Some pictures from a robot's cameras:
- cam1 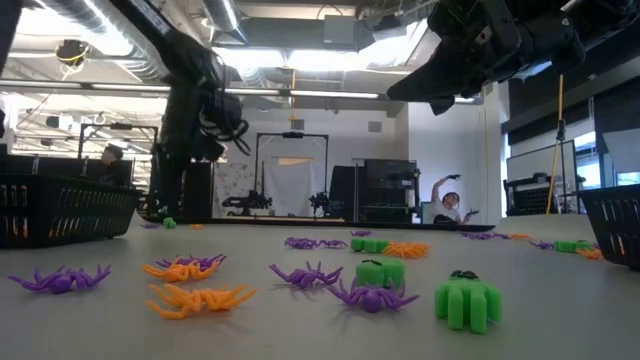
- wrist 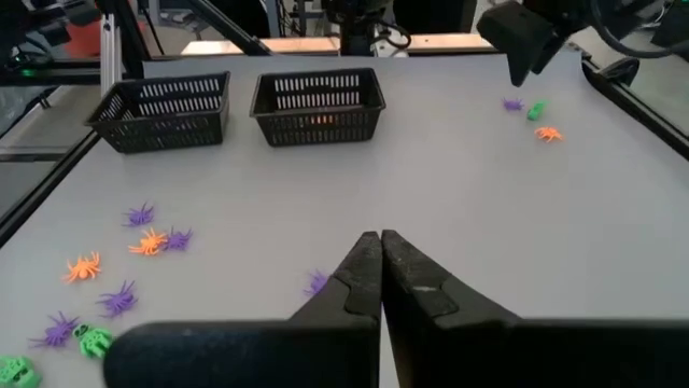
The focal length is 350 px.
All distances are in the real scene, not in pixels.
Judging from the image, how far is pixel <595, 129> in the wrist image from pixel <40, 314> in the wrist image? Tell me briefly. About 622 mm, straight-line.
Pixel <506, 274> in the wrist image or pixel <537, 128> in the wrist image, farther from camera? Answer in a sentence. It would be pixel <537, 128> in the wrist image.
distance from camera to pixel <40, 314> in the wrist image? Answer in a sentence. It's 279 mm away.
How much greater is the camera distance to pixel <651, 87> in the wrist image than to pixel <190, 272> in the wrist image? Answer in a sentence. Pixel <651, 87> in the wrist image is 1940 mm farther back.
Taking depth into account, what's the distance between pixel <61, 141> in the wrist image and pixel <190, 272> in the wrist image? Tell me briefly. Roughly 2231 mm in a straight line.
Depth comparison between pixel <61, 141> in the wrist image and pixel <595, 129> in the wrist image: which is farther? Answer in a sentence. Pixel <61, 141> in the wrist image is the more distant one.
